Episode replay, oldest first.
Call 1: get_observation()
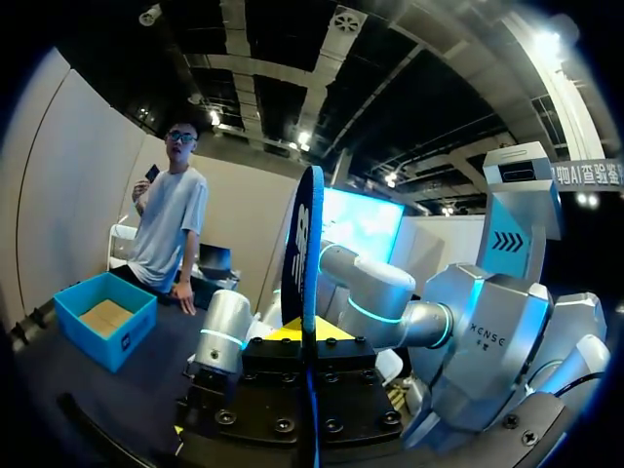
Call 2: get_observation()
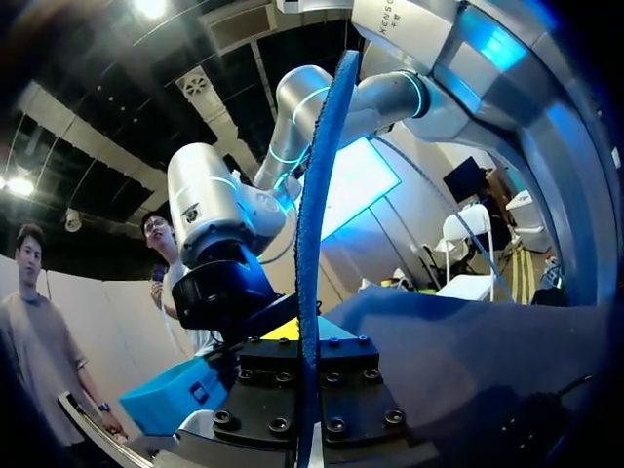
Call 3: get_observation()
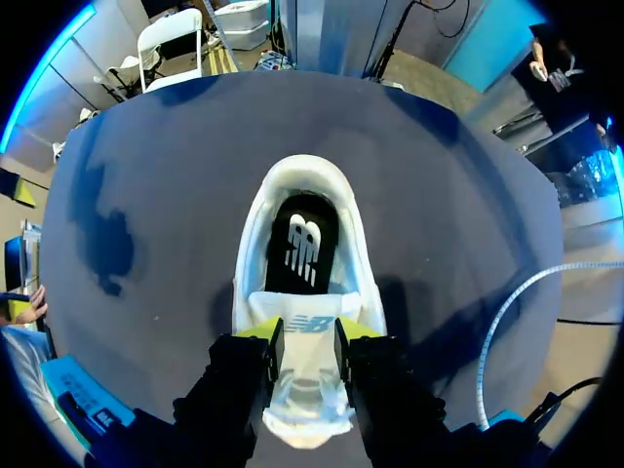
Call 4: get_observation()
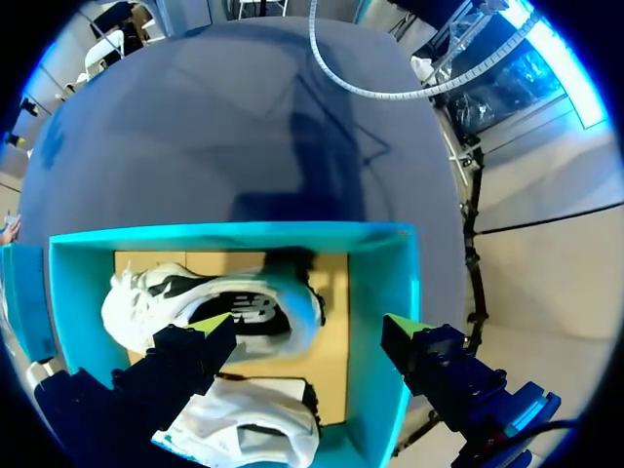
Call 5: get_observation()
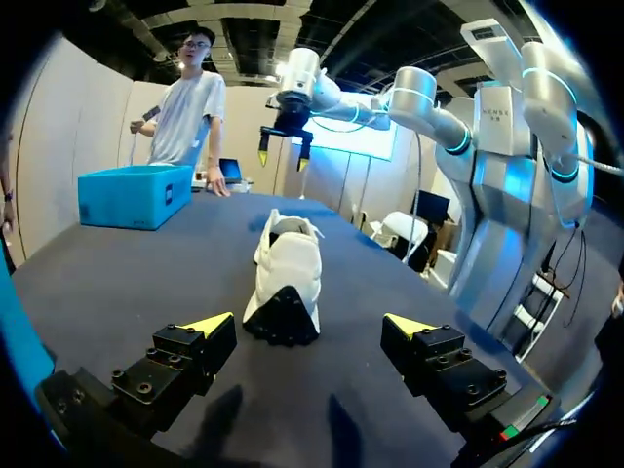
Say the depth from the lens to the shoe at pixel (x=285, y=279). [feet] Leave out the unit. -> 0.6
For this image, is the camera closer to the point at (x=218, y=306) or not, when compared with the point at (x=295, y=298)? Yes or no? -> No
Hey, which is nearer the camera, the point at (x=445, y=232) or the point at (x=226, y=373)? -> point at (x=226, y=373)
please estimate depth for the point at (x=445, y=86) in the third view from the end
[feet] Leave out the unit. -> 4.0
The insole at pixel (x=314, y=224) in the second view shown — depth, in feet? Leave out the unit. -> 0.2
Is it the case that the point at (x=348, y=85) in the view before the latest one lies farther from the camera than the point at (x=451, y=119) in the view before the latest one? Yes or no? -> No
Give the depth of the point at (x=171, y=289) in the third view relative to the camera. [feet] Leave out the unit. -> 0.7
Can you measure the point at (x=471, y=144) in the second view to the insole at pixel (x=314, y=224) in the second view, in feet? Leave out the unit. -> 1.7
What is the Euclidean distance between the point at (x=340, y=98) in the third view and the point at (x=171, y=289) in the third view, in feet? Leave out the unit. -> 1.1
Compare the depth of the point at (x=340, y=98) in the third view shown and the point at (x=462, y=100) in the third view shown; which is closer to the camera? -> point at (x=340, y=98) in the third view shown
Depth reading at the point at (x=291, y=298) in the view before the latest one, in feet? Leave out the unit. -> 0.5
